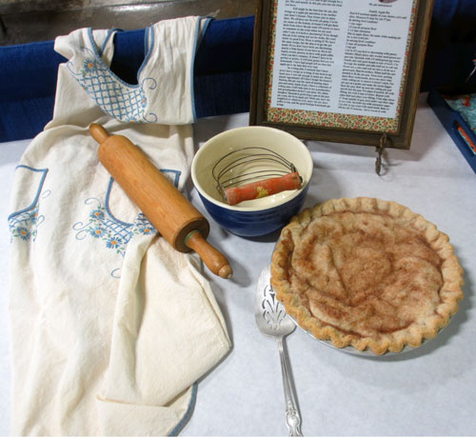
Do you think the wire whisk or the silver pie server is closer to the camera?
The silver pie server.
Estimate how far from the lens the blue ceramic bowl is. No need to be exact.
About 86 cm.
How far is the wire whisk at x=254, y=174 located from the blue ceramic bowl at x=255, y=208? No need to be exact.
About 11 cm.
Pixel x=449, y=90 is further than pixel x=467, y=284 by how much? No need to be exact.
About 20 cm.
